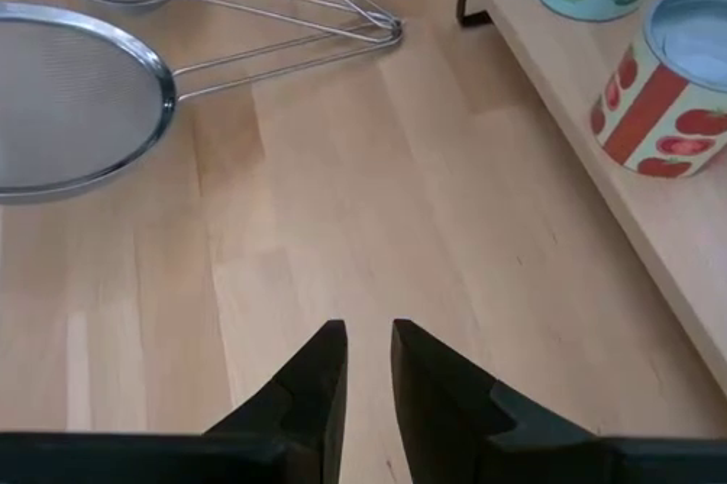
How far off is the can at (x=692, y=89) from the hand's fingertips? approximately 174 millimetres
